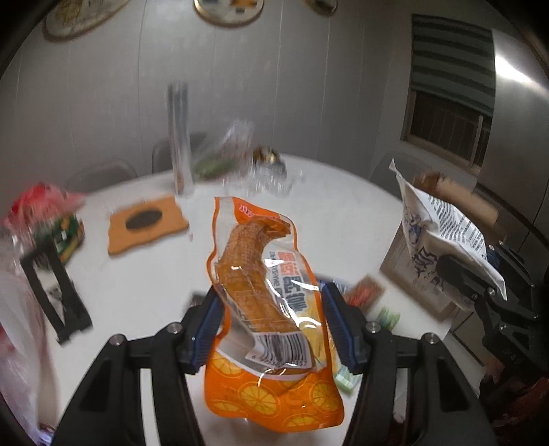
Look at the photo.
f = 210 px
Between the white round tabletop located at (144, 281) and the spot at pixel (234, 297), which is nearer the lens? Tell me briefly. the spot at pixel (234, 297)
Which one is closer to the lens, the barcode label or the spot at pixel (196, 218), in this image? Tell me briefly. That's the barcode label.
Let me know the depth of the spot at pixel (108, 127). Tell me briefly. Depth: 70.5 centimetres.
